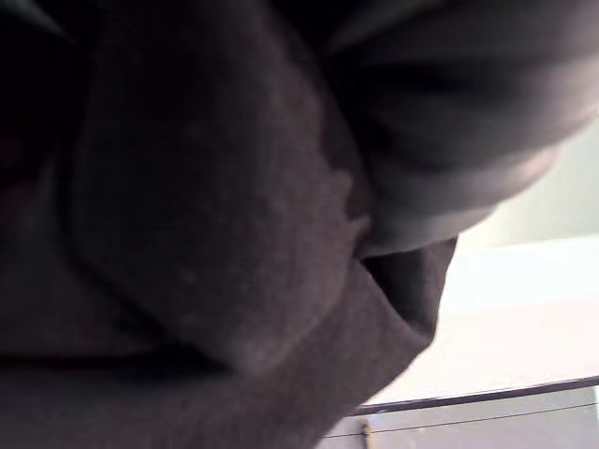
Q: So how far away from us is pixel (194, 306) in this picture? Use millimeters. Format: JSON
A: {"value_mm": 50}
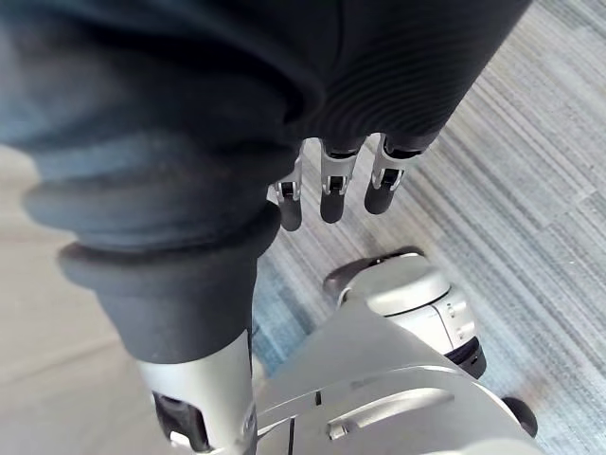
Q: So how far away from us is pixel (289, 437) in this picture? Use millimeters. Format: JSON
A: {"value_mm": 145}
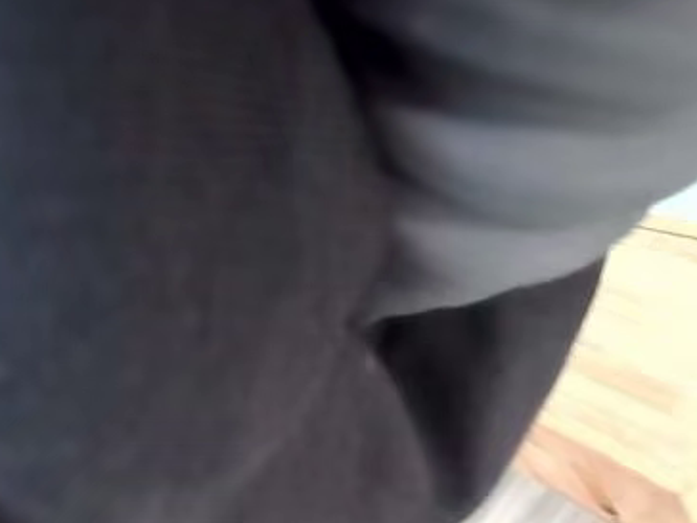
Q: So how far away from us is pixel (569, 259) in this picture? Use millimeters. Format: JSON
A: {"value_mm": 78}
